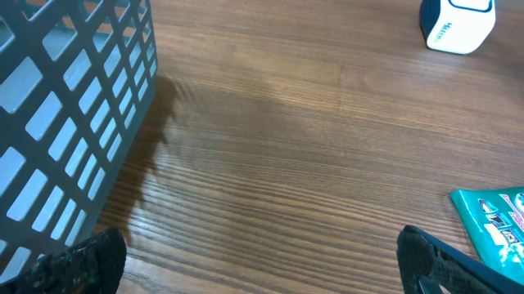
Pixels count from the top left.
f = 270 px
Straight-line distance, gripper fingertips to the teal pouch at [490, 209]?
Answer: roughly 30.7 centimeters
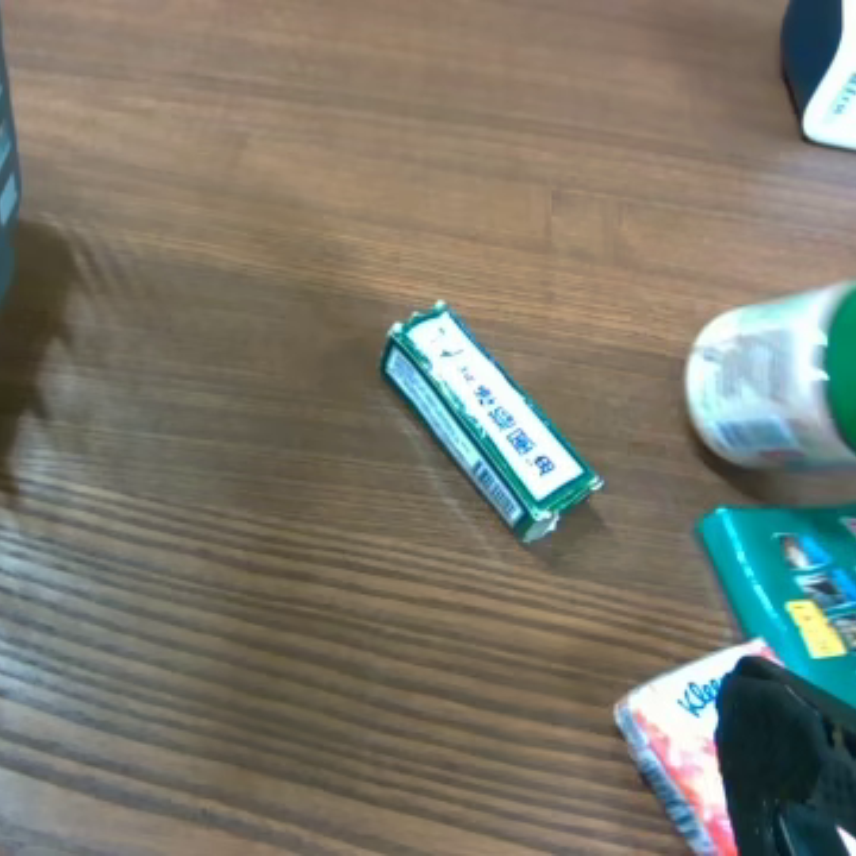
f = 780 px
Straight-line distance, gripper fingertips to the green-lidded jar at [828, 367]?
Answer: roughly 24.1 centimeters
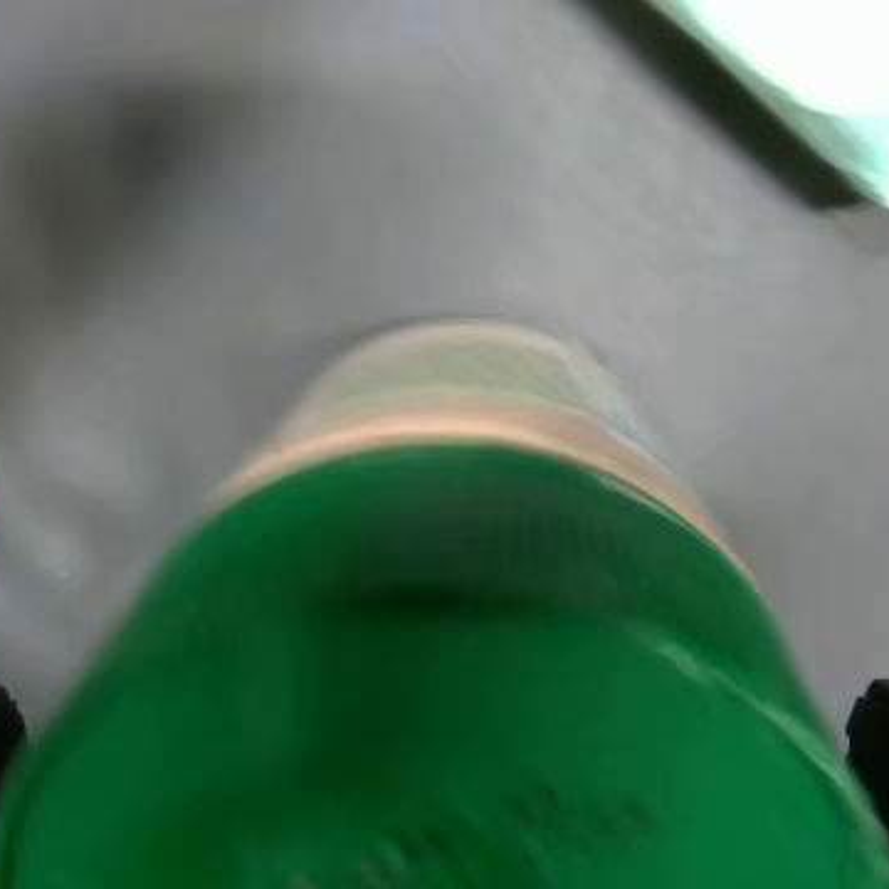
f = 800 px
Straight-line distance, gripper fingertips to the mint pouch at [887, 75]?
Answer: roughly 9.2 centimeters
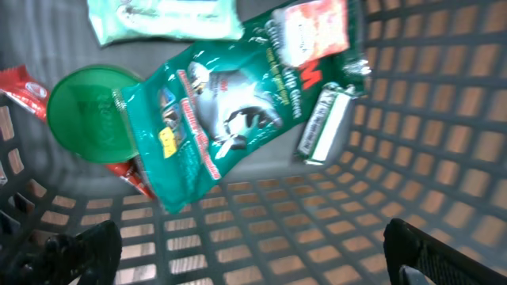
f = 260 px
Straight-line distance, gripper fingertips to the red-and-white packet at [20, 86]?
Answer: roughly 22.3 centimeters
